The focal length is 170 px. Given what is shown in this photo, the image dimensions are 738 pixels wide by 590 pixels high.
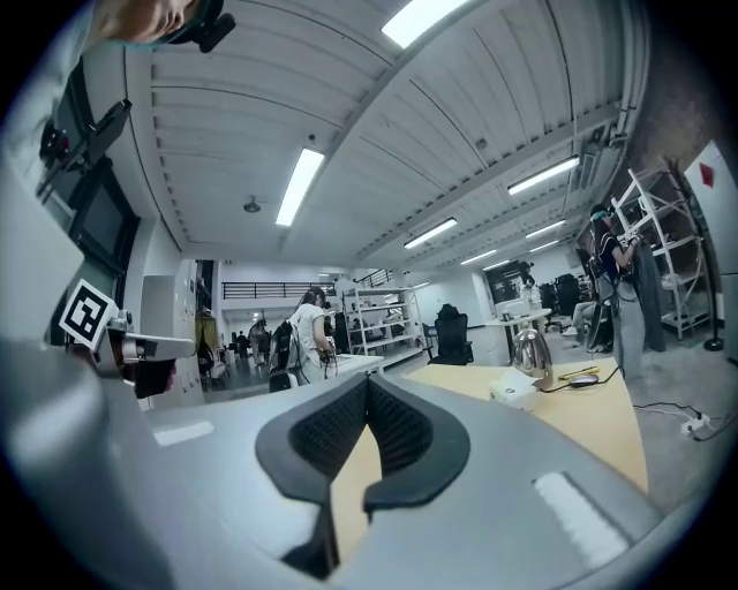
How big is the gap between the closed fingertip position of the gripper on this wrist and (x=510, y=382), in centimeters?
57.1

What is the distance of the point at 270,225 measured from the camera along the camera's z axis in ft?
8.320

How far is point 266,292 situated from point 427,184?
6.462 metres

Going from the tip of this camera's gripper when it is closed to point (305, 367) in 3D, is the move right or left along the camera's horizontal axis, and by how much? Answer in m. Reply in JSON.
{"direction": "left", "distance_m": 0.501}

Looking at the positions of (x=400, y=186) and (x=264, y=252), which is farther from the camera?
(x=264, y=252)

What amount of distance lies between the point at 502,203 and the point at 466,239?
1335 millimetres

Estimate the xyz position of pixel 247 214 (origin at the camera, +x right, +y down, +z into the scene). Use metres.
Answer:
(-1.818, -1.112, 2.148)

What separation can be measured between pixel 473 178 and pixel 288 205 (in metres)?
2.588

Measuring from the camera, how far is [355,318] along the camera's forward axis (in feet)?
13.980

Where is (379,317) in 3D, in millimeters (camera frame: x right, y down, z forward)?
(246, 714, 4481)

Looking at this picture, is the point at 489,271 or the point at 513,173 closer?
the point at 513,173

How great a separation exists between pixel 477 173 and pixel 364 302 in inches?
125.99

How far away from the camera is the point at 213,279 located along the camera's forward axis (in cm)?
559.6

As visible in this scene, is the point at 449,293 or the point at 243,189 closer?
the point at 243,189

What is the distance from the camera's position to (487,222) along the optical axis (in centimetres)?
363.4

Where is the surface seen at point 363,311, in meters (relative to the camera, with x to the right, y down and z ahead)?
(-0.148, 0.483, 3.846)

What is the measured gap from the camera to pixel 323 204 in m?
2.393

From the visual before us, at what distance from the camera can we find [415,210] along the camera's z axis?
289.4 centimetres

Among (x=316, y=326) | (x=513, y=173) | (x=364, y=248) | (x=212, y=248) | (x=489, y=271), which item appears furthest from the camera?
(x=489, y=271)

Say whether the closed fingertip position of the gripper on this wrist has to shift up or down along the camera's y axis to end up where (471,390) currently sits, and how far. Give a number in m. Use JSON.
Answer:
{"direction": "down", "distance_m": 0.359}

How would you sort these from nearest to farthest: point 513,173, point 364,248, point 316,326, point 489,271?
point 316,326
point 513,173
point 364,248
point 489,271

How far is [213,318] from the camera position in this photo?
2827mm

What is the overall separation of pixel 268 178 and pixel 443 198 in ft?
8.394

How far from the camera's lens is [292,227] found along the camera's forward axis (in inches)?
97.86

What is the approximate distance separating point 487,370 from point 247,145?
2.582 metres

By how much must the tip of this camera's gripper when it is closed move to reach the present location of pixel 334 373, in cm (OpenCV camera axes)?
(-27.6, 61.8, 119.1)

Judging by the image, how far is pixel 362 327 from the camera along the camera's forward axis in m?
3.415
